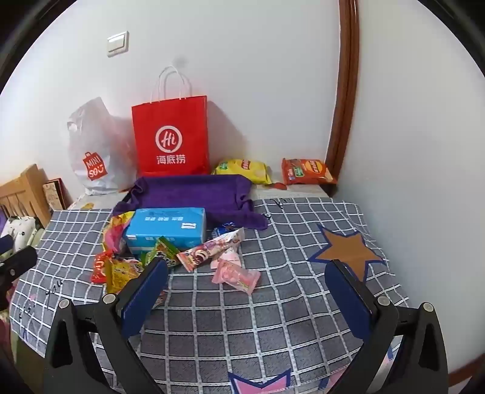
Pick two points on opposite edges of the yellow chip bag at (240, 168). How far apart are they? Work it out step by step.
Actual span ≈ 16.6 cm
Edges: (218, 164), (268, 175)
Span in pixels = √((268 - 218)² + (175 - 164)²) = 51 px
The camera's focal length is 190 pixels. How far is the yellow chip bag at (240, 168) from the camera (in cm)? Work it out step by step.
Distance = focal length × actual span / span in pixels = 190 × 16.6 / 51 = 61.8 cm
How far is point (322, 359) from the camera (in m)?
0.18
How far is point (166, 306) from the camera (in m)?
0.23
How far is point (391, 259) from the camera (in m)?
0.39
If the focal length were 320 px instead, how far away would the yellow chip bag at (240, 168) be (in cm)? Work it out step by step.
Distance = focal length × actual span / span in pixels = 320 × 16.6 / 51 = 104.2 cm
